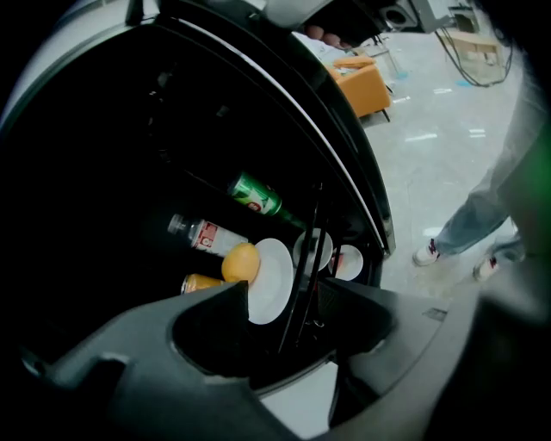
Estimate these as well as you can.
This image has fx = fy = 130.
In this picture, how far from the camera is the orange at (240, 263) in inches?
approximately 8.3 inches
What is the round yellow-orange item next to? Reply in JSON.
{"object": "round yellow-orange item", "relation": "next to", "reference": "white plate"}
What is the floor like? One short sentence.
The floor is pale, smooth and shiny.
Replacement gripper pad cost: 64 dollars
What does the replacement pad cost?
64 dollars
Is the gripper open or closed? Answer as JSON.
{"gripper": "open"}
